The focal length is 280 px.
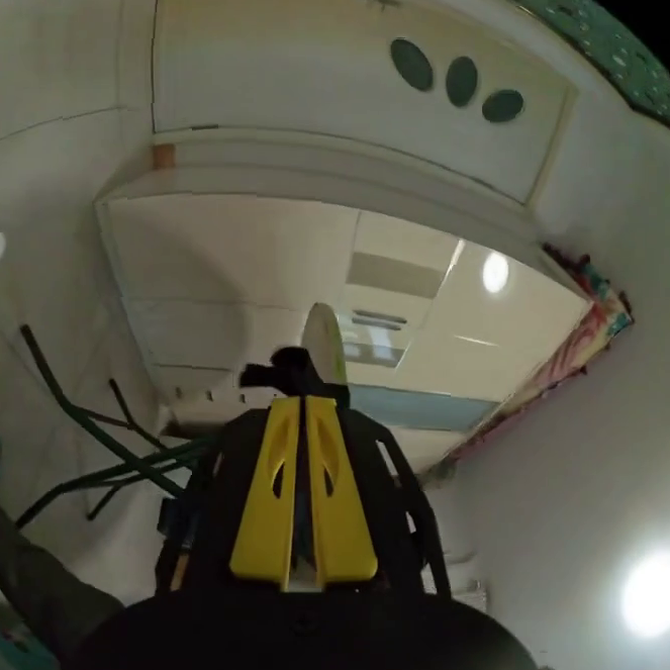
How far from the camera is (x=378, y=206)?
4.113 feet

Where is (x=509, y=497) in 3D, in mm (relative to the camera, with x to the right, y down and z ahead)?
(2150, 1735, 2644)

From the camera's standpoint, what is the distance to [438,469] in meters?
3.091

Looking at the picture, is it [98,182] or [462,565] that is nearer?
[98,182]

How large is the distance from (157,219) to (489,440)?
11.951 feet

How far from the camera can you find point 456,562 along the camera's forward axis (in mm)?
2824

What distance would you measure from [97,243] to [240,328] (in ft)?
3.041

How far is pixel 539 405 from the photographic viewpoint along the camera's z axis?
2523 mm

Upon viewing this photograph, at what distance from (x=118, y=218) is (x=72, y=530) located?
63.17 inches

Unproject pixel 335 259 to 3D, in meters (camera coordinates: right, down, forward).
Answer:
(0.005, -0.361, 1.356)

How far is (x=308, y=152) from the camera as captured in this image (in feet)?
5.491

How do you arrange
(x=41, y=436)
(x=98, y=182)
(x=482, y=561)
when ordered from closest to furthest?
(x=41, y=436)
(x=98, y=182)
(x=482, y=561)

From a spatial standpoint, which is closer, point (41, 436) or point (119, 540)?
point (41, 436)

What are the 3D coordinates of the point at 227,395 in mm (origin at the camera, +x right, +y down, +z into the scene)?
(-820, 445, 2031)

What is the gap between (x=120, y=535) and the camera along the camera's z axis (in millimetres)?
1235

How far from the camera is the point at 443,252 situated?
135.0 centimetres

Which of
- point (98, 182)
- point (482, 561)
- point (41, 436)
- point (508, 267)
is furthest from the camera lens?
point (482, 561)

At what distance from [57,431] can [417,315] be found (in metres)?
1.948

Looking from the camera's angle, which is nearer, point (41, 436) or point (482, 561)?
point (41, 436)

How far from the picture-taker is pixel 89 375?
1.110 meters

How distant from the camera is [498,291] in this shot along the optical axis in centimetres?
150.7

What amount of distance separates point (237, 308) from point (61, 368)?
0.952m

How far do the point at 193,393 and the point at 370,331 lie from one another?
140.6 cm
